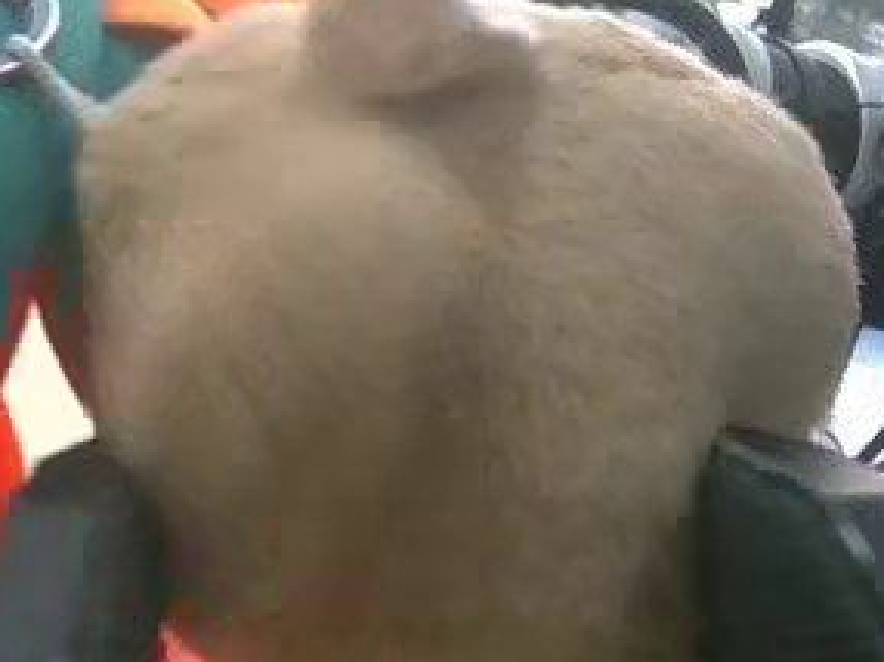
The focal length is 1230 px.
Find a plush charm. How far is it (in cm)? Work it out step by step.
Location: (483, 465)
Opposite edges: (85, 246), (711, 438)
Apparent span = sqrt((711 - 85)^2 + (438 - 246)^2) = 655 px
True span: about 5.0 cm
Depth = focal length * true span / apparent span = 1230 * 5.0 / 655 = 9.4 cm
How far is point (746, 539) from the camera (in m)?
0.084
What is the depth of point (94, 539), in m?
0.080
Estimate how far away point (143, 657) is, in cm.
8.3
